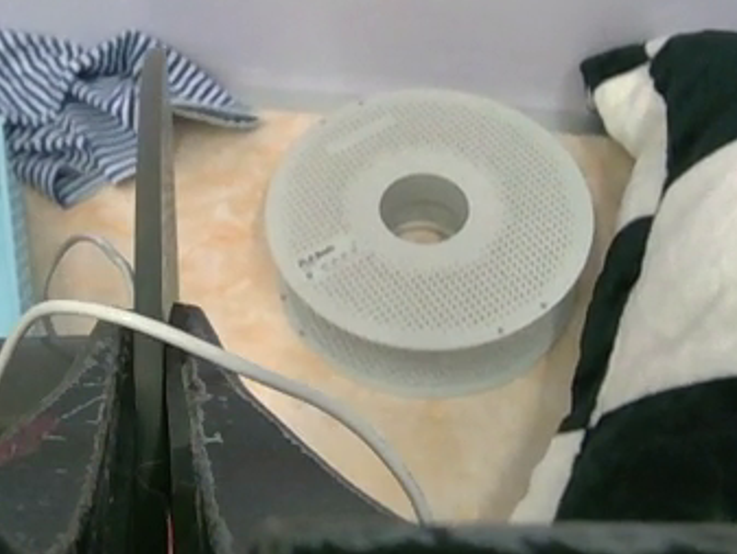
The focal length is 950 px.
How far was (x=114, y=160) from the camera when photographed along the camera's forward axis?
700 millimetres

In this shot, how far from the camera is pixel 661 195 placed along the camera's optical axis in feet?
1.936

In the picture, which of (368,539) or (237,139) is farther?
(237,139)

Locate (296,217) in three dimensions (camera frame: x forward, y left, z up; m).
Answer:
(0.608, 0.048, 0.038)

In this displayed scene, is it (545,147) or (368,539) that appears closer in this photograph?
(368,539)

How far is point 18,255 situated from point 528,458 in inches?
13.36

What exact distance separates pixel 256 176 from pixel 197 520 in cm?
64.8

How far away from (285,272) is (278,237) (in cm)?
2.6

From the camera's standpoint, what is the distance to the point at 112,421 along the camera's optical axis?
95mm

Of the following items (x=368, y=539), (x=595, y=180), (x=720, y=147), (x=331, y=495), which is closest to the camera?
(x=368, y=539)

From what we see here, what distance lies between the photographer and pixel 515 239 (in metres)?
0.597

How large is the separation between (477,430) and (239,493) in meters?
0.536

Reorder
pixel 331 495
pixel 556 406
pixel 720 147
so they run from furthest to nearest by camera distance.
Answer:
pixel 556 406 → pixel 720 147 → pixel 331 495

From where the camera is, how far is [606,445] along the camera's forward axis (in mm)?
471

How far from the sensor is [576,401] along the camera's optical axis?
1.815 feet

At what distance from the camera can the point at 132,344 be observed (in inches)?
4.73

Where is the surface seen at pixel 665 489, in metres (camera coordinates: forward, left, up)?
(0.420, -0.116, -0.084)

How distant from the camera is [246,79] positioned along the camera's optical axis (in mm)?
778

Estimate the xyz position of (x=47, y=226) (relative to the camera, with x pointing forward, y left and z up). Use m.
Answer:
(0.687, 0.243, 0.037)

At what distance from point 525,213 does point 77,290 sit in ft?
1.018

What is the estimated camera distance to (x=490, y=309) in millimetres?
573

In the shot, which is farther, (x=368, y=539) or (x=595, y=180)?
(x=595, y=180)

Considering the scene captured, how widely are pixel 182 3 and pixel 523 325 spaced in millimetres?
363
